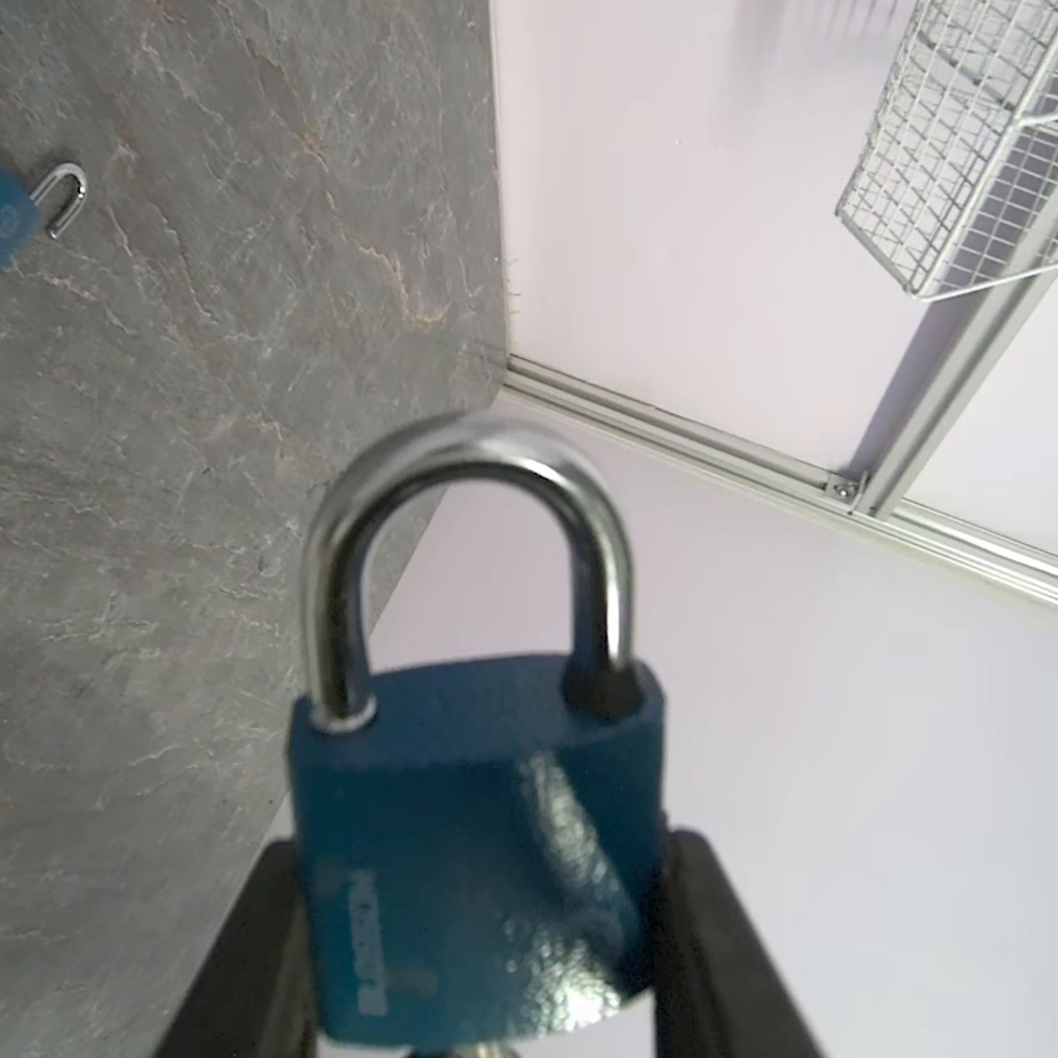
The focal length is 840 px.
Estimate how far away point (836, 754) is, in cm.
75.1
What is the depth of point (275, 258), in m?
0.439
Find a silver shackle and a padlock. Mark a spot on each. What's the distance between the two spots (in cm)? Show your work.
Silver shackle: at (444, 448), depth: about 7.8 cm
Padlock: at (478, 777), depth: about 7.9 cm
Offset in the image plane: about 2.9 cm
Depth offset = 7.9 - 7.8 = 0.1 cm
Distance = sqrt(offset in the image plane^2 + depth offset^2) = sqrt(2.9^2 + 0.1^2) = 2.9 cm
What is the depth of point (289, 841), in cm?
8.8
